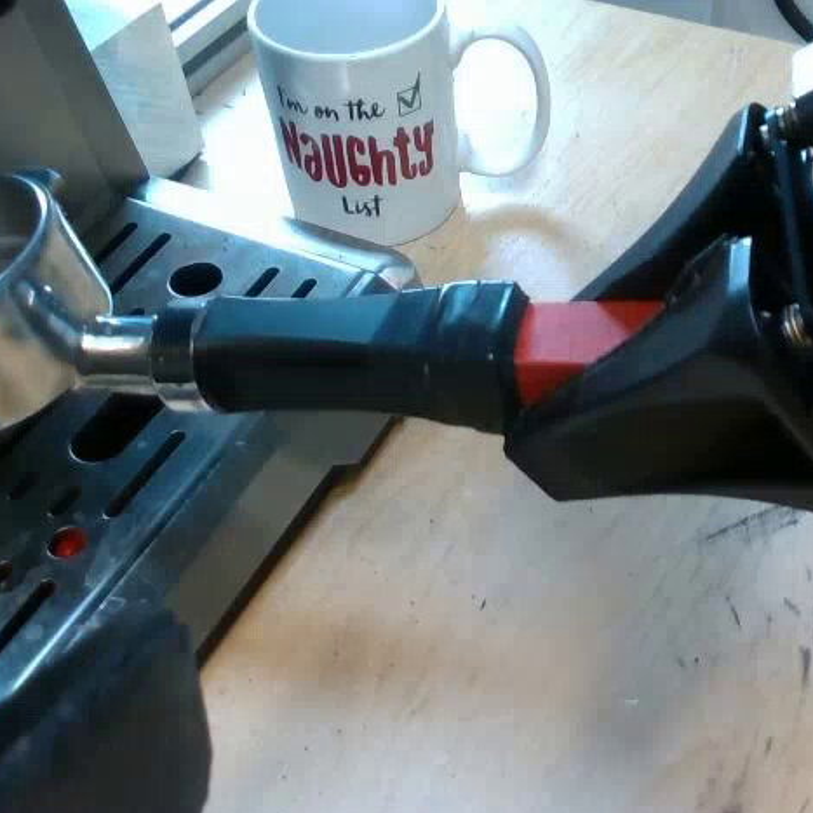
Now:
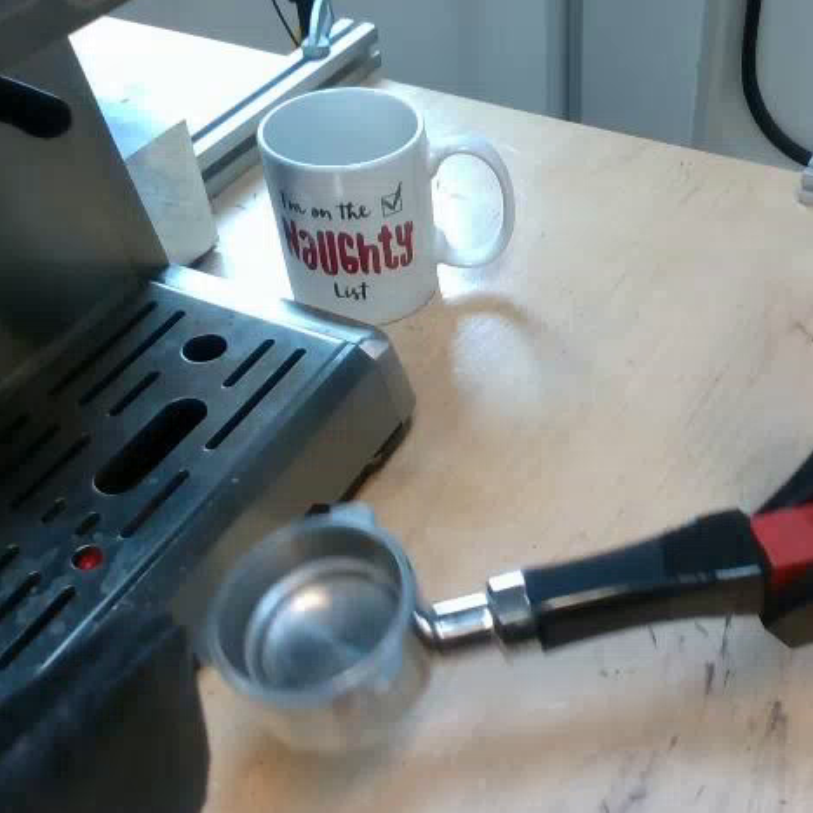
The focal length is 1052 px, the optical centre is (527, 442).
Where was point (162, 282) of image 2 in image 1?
[142, 199]
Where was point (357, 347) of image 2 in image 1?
[377, 276]
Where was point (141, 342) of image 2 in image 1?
[121, 272]
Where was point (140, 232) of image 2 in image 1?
[112, 139]
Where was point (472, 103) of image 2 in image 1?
out of view
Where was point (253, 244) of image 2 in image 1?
[244, 151]
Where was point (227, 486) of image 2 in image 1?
[231, 450]
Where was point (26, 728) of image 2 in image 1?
on the gripper
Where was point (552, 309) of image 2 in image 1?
[594, 223]
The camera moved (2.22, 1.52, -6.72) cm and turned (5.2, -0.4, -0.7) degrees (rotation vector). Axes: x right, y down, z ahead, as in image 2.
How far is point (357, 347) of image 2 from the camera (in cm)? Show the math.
Match in image 1: (377, 276)
Lens distortion: small
Corrected for the turn = (377, 276) rotated by (-5.2, 0.4, 0.7) degrees = (387, 371)
Disparity in x = 387 - 357 = 30 px
Pixels from centre = 387 - 527 = -140 px
Depth = (focal length * move right - pixels from centre * move ahead) / disparity = (1052 * 2.22 - (-140) * (-6.72)) / 30 = (2335.44 - 940.8) / 30 = 1394.64 / 30 = 46.5 cm
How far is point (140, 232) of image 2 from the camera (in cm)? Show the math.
Match in image 1: (112, 139)
Lens distortion: small
Corrected for the turn = (112, 139) rotated by (-5.2, 0.4, 0.7) degrees = (132, 236)
Disparity in x = 132 - 140 = -8 px, too small to triangulate
Depth by eye ≈ 48.7 cm
